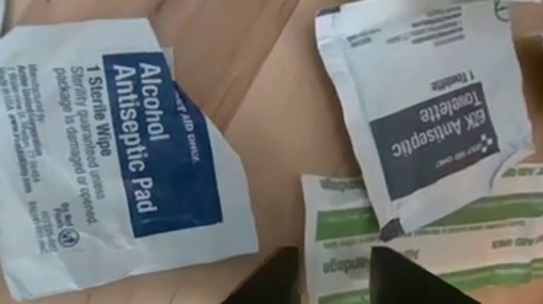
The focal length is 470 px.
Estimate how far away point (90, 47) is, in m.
0.09
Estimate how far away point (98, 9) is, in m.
0.09
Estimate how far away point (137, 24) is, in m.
0.09
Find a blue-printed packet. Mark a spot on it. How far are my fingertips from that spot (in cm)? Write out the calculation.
Where the fingertips would meet: pixel (341, 263), depth ≈ 10.9 cm
Blue-printed packet: pixel (117, 184), depth ≈ 9.0 cm
Forward = object depth - fingertip depth = 9.0 - 10.9 = -1.9 cm
Right of the fingertips ≈ -4.5 cm
Down from the fingertips ≈ -1.8 cm
Straight-line distance = √(forward² + right² + down²) = √((-1.9)² + (-4.5)² + (-1.8)²) = 5.2 cm
